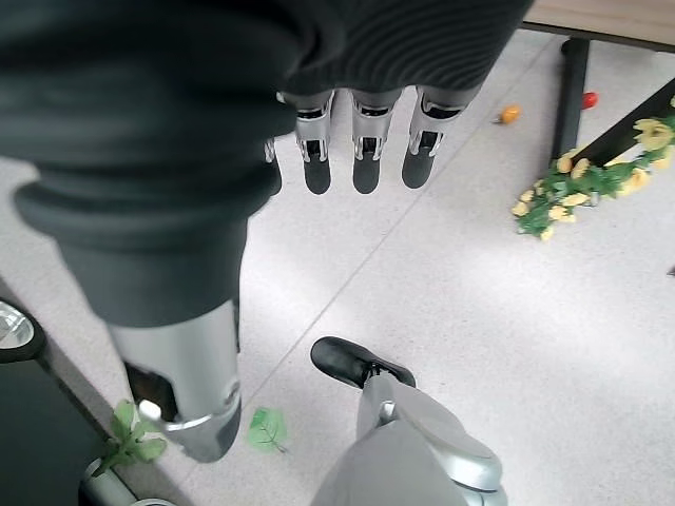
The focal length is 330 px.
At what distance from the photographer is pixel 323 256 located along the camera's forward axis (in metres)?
0.640

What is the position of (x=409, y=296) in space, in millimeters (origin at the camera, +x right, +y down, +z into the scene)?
(162, 52, 609)

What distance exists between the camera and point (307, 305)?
2.059 ft

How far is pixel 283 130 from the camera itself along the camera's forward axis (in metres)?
0.064

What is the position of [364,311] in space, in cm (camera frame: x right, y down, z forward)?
(8.0, 8.0, 61.4)

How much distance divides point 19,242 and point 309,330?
2.149ft

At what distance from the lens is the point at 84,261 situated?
0.061 m

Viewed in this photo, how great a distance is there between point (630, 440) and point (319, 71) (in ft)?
2.474

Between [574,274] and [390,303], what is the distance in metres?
0.320

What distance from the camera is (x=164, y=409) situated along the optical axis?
0.277ft

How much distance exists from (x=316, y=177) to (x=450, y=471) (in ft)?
0.832

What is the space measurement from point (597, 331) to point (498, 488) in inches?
17.16

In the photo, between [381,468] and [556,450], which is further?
[556,450]

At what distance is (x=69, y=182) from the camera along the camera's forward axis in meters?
0.053

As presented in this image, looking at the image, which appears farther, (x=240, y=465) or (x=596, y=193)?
(x=240, y=465)

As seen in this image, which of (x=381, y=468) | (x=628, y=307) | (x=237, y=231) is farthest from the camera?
(x=628, y=307)

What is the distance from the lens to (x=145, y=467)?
60.2 centimetres

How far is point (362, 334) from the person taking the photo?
1.991 feet

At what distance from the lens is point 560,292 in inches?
22.86

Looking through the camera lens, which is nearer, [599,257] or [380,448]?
[380,448]

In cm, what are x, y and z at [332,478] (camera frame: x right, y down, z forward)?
(0.9, 16.5, 26.2)

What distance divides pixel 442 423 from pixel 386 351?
266 millimetres

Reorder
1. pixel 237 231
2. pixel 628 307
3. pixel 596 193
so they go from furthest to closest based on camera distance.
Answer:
1. pixel 628 307
2. pixel 596 193
3. pixel 237 231
